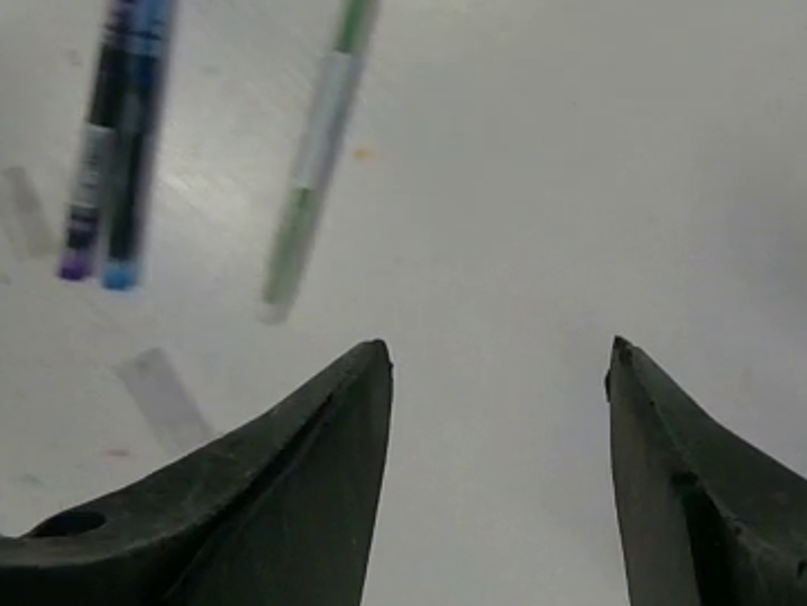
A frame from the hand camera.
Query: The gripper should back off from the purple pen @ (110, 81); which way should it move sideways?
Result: right
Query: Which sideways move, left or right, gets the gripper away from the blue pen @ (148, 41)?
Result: right
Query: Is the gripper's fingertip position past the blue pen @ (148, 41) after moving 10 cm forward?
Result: no
